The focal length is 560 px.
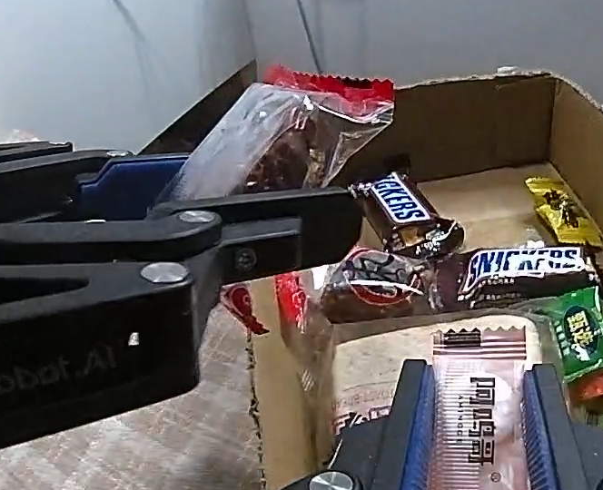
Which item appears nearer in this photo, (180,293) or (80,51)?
(180,293)

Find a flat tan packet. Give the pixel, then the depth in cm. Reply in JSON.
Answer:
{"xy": [380, 373], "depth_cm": 18.2}

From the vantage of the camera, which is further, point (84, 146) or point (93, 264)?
point (84, 146)

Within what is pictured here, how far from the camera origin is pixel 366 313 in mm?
221

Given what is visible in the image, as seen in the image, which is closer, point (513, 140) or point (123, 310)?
point (123, 310)

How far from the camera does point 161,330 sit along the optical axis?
0.078 meters

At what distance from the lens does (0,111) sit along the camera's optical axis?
508 mm

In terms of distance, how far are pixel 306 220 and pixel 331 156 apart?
0.020m

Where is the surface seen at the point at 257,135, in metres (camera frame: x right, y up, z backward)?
(-0.011, 0.025, -0.130)

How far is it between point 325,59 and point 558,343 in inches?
24.60

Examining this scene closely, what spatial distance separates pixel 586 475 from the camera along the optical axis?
0.242 ft

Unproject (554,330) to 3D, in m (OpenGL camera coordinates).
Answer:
(0.095, -0.033, -0.195)

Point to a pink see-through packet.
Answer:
[475,445]

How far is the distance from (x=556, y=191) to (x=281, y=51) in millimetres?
596

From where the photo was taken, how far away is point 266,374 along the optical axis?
184 mm

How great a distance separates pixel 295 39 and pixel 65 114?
1.115 ft

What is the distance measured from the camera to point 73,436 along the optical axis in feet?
0.828

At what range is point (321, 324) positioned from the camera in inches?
8.76

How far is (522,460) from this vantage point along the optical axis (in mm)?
106

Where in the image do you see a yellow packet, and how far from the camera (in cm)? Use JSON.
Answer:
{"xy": [561, 210], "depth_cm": 26.0}
